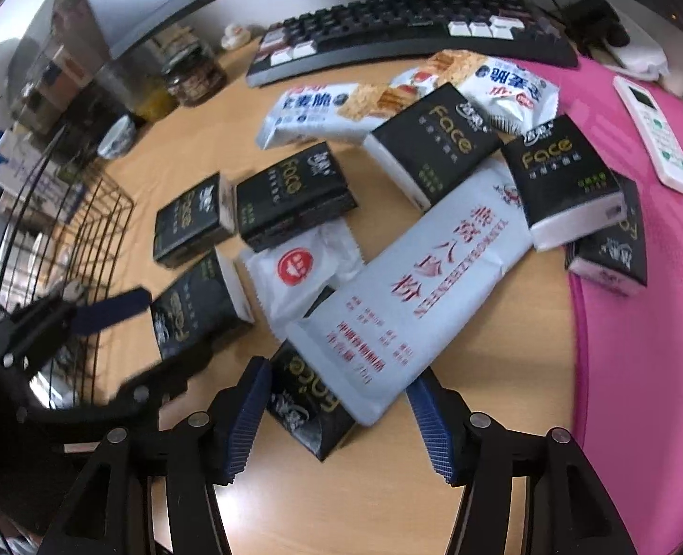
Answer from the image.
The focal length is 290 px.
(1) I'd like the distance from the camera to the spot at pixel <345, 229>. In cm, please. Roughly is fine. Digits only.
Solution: 15
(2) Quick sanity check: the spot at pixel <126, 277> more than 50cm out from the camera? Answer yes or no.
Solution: No
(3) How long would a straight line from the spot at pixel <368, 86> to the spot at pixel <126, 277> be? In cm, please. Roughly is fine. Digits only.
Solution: 24
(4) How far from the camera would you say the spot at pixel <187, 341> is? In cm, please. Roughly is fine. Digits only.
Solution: 13
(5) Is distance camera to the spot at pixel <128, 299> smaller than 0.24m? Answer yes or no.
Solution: Yes
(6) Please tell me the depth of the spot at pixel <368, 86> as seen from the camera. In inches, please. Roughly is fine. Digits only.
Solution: 6
